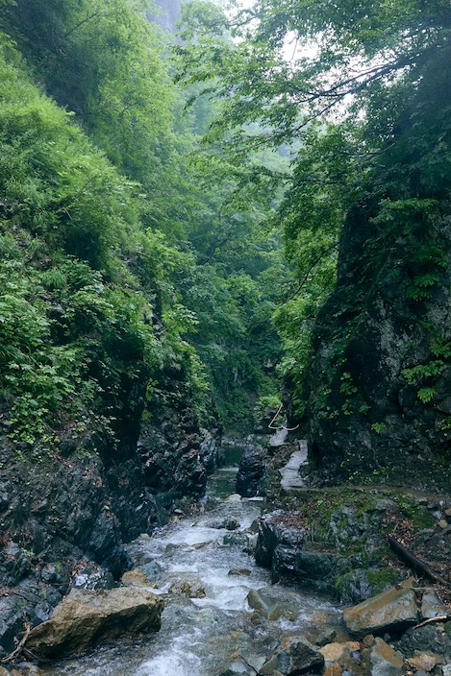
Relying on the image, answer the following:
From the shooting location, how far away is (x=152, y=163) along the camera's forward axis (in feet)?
60.1

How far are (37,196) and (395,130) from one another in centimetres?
826

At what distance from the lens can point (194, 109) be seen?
32283 mm

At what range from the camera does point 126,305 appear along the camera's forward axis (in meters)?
9.77

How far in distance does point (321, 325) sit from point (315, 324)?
0.32 m

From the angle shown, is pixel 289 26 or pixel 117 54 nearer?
pixel 289 26

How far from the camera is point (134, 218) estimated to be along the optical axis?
13.6 metres

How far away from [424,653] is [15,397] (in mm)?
6047

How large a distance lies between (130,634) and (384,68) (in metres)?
11.0

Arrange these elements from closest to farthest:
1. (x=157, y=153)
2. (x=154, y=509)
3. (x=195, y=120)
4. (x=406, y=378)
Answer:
1. (x=406, y=378)
2. (x=154, y=509)
3. (x=157, y=153)
4. (x=195, y=120)

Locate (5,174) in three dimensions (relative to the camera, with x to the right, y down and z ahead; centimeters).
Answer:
(-464, -347, 944)

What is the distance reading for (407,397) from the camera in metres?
8.71

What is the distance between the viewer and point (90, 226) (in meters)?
10.2

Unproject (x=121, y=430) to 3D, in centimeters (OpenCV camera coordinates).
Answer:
(-223, 197, 999)

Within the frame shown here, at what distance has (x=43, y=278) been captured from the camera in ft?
28.7

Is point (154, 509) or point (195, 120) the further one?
point (195, 120)

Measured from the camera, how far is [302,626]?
6.68 m

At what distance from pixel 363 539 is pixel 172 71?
3093cm

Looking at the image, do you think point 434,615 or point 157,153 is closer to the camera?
point 434,615

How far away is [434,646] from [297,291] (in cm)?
885

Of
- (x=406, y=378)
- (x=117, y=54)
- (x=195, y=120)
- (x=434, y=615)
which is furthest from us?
(x=195, y=120)

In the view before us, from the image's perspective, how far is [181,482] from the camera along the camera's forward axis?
45.3 feet

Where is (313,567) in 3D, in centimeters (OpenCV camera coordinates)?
(152, 390, 801)
